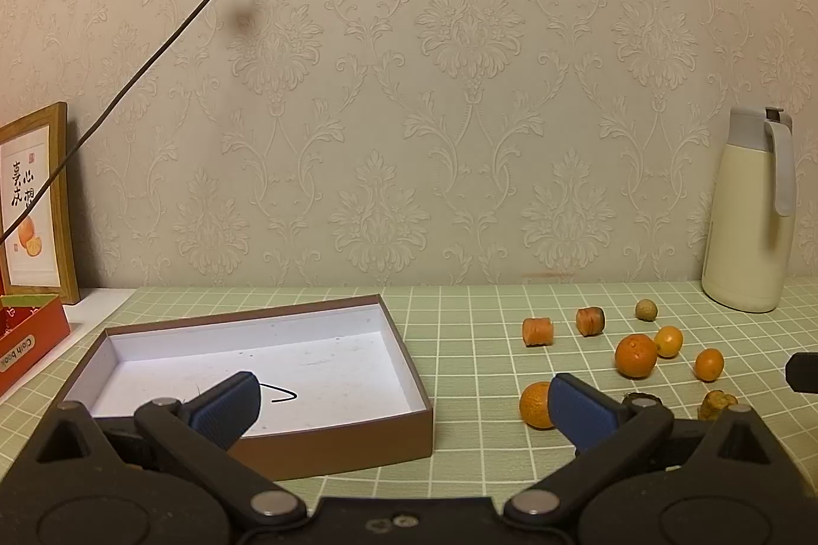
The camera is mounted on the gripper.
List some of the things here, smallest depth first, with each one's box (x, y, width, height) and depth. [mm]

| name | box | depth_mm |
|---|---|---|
| small brown round fruit | [519, 381, 34, 48] | 329 |
| shallow cardboard box | [55, 295, 378, 185] | 383 |
| cream thermos jug | [702, 106, 95, 206] | 449 |
| small brown round fruit | [575, 307, 30, 30] | 455 |
| small brown round fruit | [635, 299, 23, 23] | 481 |

